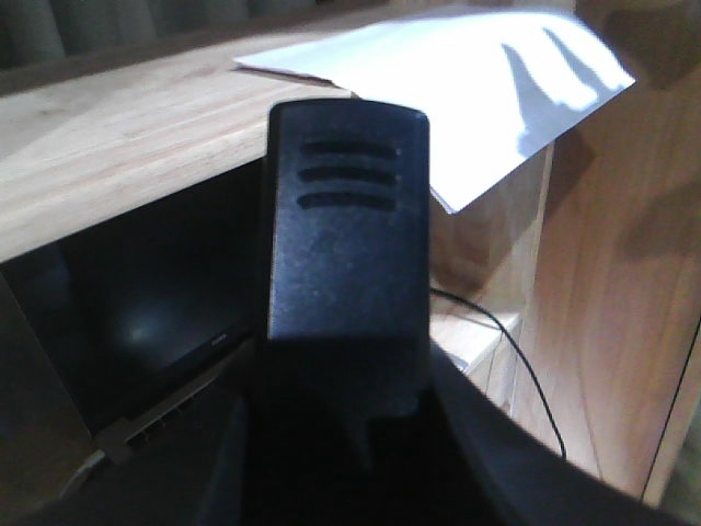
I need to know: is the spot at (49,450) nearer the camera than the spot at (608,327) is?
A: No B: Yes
B
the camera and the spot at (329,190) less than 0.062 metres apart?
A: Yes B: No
B
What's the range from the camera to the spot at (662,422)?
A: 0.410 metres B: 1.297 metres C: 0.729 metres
C
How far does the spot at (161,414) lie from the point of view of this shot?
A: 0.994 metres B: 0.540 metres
B
